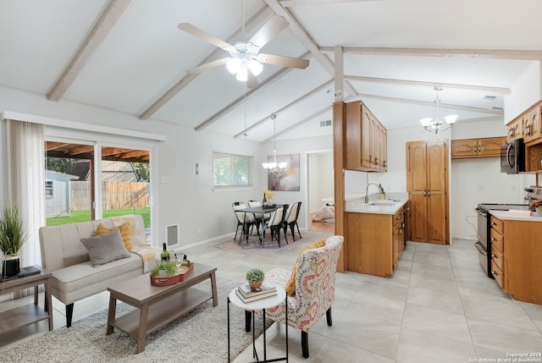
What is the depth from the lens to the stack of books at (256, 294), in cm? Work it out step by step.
Edges: (235, 293), (277, 291)
True size parallel to the image plane ≈ 28.3 cm
Size in the image = √((277 - 235)² + (293 - 291)²) = 42 px
Focal length ≈ 260 px
Depth = focal length × true size / size in the image = 260 × 28.3 / 42 = 175.2 cm
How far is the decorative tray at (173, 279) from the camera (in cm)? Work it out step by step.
Edges: (151, 284), (193, 268)
True size parallel to the image plane ≈ 42.3 cm
Size in the image = √((193 - 151)² + (284 - 268)²) = 45 px
Depth = focal length × true size / size in the image = 260 × 42.3 / 45 = 244.4 cm
